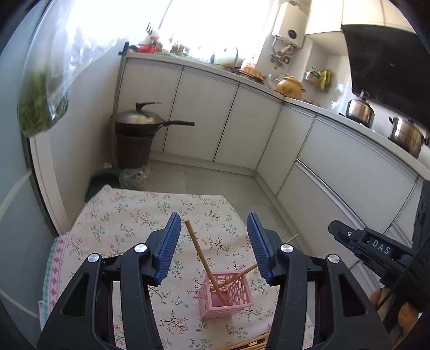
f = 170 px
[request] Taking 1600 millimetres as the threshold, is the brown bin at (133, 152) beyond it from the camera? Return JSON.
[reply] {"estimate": false}
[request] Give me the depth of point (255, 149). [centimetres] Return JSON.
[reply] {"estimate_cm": 135.9}
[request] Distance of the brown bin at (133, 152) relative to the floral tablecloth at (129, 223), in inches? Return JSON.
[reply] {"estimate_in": 23.6}
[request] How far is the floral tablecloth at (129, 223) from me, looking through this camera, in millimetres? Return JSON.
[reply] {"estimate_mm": 395}
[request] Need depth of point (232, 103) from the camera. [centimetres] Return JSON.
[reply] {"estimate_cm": 111.1}
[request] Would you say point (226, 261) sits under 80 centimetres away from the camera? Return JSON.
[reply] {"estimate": true}
